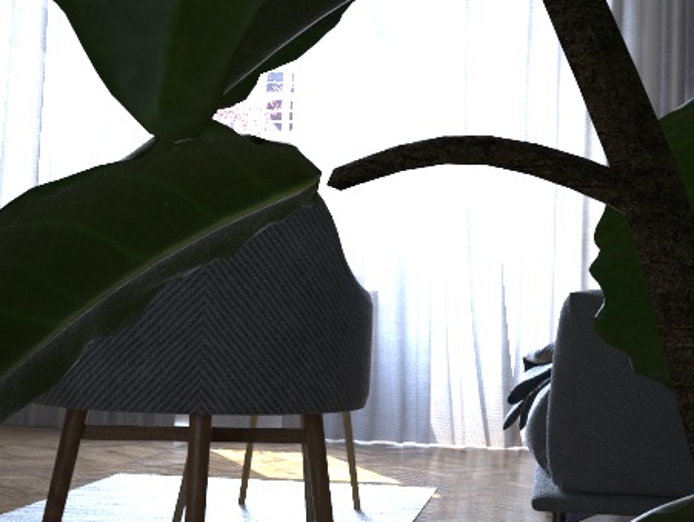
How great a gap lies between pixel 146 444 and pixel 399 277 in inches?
47.5

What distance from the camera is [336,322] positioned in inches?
96.9

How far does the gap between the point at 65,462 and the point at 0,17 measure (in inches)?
156

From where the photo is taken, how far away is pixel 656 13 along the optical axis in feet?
18.3

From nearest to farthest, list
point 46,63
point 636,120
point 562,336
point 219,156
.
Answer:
point 219,156
point 636,120
point 562,336
point 46,63

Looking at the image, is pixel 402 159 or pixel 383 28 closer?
pixel 402 159

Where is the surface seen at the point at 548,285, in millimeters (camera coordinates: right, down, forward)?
(840, 104, 5652)

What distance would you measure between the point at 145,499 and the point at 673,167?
3.64 metres

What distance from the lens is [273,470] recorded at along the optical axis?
463 cm

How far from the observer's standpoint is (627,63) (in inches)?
12.6

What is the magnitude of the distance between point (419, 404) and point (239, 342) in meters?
3.36

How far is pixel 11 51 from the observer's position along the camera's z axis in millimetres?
6034

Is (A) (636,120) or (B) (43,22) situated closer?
(A) (636,120)

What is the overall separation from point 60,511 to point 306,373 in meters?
0.52

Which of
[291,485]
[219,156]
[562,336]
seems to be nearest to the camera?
[219,156]

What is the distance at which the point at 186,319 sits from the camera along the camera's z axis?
7.66 ft

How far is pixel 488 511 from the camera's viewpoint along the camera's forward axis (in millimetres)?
3780

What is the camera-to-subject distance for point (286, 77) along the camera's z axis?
20.5 ft

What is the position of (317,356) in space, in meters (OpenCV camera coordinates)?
(-0.05, 0.17, 2.43)

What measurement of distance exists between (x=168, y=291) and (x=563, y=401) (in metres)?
0.73

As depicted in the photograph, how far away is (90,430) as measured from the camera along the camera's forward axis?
8.35ft

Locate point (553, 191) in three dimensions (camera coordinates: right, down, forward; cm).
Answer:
(86, -29, 566)

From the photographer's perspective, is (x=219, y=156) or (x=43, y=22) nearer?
(x=219, y=156)
